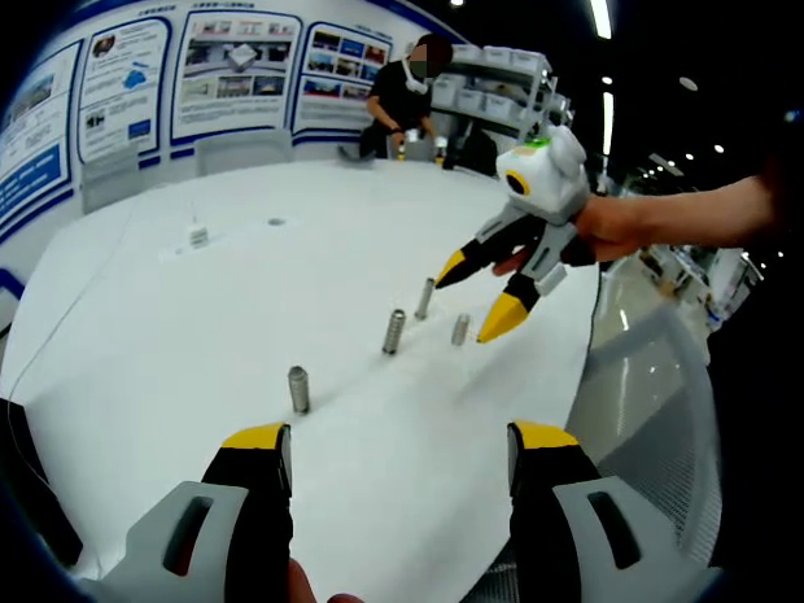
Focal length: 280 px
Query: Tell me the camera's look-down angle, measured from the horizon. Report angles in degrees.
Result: 37 deg
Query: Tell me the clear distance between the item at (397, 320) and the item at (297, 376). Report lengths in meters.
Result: 0.104 m
